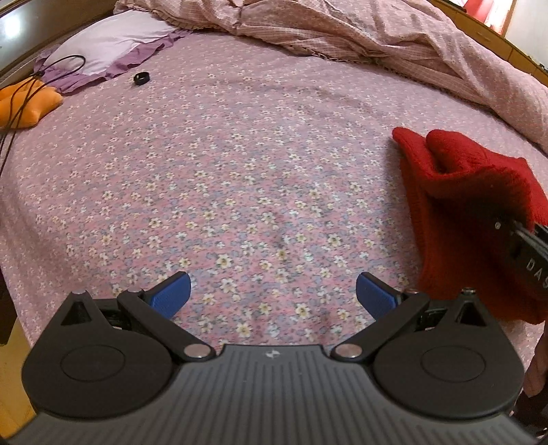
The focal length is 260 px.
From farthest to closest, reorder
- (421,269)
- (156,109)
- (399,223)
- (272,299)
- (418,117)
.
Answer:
1. (418,117)
2. (156,109)
3. (399,223)
4. (421,269)
5. (272,299)

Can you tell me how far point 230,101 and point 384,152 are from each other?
0.22 meters

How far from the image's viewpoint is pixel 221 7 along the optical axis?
1.611 feet

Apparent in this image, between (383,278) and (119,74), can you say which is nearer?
(383,278)

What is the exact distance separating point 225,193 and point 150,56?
17.83 inches

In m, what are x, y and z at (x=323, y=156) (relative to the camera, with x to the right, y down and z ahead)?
(0.053, -0.063, 0.272)

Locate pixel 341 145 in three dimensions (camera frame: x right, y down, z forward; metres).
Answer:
(0.080, -0.082, 0.289)

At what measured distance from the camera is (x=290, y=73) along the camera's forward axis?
0.40 meters

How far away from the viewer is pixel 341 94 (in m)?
0.36

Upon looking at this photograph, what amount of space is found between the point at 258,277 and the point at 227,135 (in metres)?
0.17

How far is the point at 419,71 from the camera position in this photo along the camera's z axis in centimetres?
44.2

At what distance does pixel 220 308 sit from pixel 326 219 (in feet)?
0.39

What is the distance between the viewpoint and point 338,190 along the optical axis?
24.6cm

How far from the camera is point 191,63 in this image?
16.07 inches

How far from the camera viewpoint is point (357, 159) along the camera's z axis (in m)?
0.28

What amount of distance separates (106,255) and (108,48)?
20.96 inches

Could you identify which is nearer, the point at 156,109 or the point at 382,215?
the point at 382,215

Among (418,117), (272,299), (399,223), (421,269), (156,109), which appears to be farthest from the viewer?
(418,117)

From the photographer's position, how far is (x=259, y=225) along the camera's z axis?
8.46 inches

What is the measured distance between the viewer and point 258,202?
0.755 feet

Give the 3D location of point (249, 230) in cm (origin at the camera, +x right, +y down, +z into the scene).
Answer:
(-2.1, 1.3, 21.1)

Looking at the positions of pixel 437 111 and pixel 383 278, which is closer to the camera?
pixel 383 278

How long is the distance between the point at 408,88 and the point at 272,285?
0.49 metres
